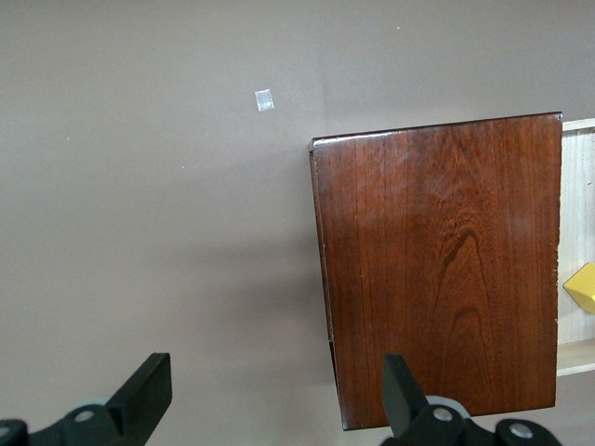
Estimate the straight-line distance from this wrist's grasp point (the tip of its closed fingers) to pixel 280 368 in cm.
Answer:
51.3

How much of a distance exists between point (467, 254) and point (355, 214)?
0.130 meters

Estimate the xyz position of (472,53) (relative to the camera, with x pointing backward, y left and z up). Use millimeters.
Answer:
(-549, -265, 267)

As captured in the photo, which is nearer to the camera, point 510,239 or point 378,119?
point 510,239

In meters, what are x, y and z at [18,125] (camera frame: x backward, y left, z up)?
(-0.561, 0.443, 0.159)

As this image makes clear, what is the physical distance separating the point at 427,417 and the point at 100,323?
654 millimetres

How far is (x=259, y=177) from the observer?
0.579 metres

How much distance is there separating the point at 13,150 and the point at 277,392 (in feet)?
1.958

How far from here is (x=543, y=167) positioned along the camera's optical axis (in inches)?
14.68

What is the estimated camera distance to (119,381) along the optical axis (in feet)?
2.103

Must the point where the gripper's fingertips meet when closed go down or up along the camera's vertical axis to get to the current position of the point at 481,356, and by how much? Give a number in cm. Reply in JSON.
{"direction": "down", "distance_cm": 8.7}

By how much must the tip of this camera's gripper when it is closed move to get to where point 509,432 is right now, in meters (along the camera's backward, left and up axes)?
(0.070, -0.065, 0.008)

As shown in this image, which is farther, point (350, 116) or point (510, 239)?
point (350, 116)

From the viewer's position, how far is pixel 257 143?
1.870 feet

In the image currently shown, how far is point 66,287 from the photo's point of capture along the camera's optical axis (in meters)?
0.609

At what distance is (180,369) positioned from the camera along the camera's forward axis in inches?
25.13

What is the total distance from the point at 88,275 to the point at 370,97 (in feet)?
1.802

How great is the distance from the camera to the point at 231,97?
0.556 meters

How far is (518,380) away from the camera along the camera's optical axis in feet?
1.374

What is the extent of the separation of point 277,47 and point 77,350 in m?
0.613

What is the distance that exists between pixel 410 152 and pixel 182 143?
36.5 cm

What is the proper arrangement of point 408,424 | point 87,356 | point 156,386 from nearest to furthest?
1. point 408,424
2. point 156,386
3. point 87,356

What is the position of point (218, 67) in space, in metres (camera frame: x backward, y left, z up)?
(-0.548, 0.125, 0.244)

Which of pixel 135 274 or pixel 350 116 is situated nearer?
pixel 350 116

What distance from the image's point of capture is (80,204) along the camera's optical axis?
584 mm

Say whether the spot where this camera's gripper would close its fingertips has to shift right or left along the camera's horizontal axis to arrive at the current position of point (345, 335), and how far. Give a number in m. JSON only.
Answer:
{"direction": "right", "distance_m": 0.061}

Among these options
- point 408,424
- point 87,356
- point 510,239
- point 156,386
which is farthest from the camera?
point 87,356
